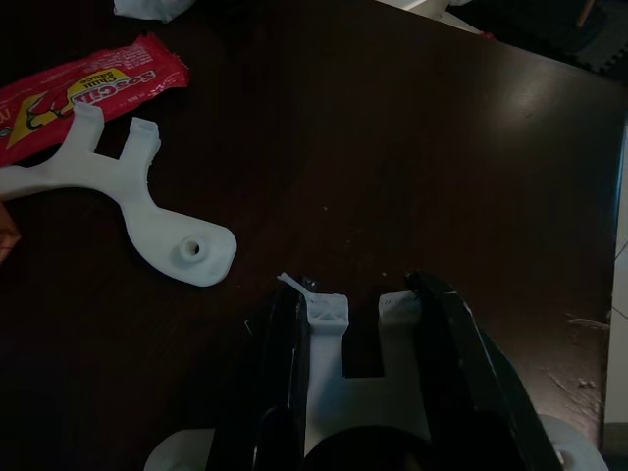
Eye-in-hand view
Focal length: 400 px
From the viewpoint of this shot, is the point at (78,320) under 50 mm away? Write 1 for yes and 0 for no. 0
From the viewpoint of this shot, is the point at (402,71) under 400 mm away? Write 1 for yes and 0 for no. 1
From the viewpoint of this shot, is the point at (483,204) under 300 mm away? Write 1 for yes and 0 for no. 1
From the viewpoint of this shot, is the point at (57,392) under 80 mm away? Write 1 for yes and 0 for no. 0
